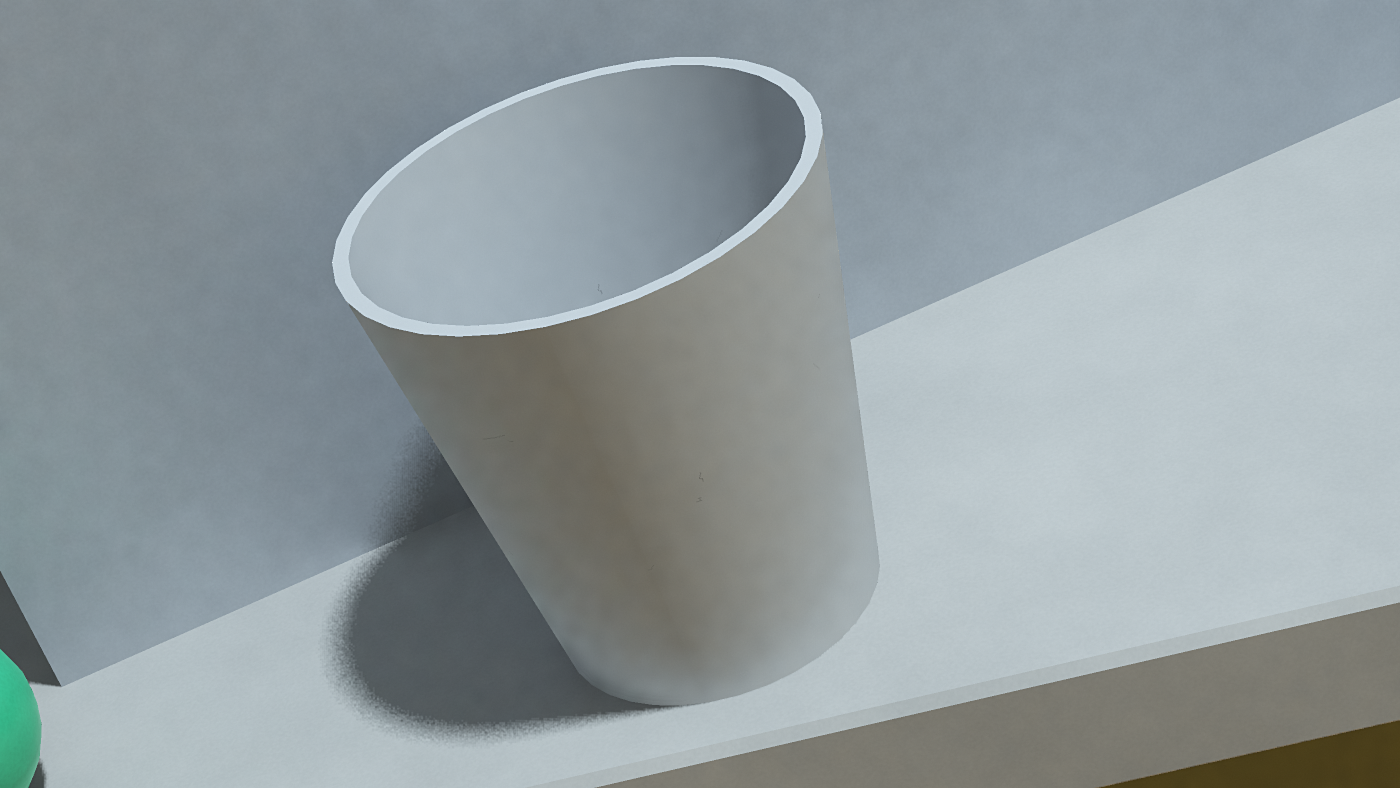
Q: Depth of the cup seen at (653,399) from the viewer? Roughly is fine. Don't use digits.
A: forty-seven centimetres
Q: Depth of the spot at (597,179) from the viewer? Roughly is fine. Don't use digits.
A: fifty-four centimetres
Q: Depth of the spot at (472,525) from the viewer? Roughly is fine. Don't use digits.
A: fifty-nine centimetres
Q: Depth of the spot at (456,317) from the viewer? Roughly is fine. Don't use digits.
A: fifty-three centimetres
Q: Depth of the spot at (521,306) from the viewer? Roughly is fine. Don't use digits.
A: fifty-four centimetres
